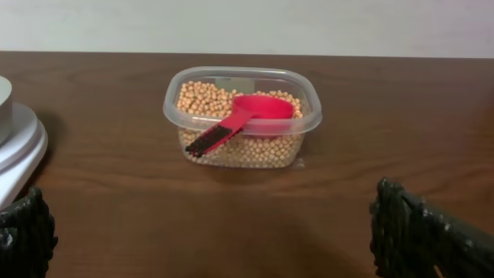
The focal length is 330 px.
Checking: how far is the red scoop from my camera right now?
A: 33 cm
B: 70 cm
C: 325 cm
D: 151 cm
A
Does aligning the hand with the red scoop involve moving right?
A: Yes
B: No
A
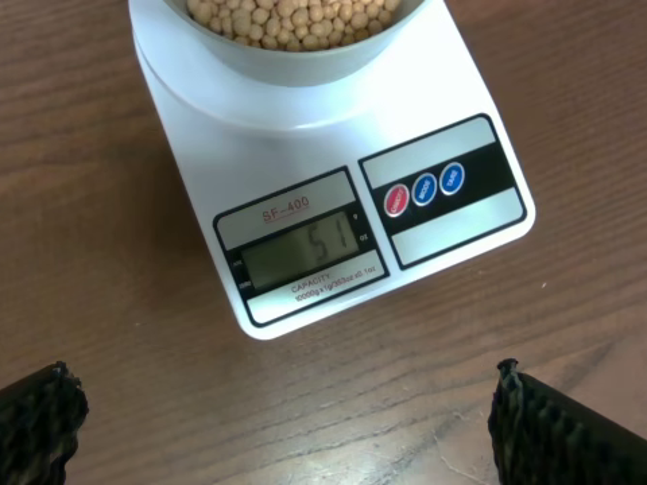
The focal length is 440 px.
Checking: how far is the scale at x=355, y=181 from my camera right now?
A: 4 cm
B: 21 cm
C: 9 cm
B
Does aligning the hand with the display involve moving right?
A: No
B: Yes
B
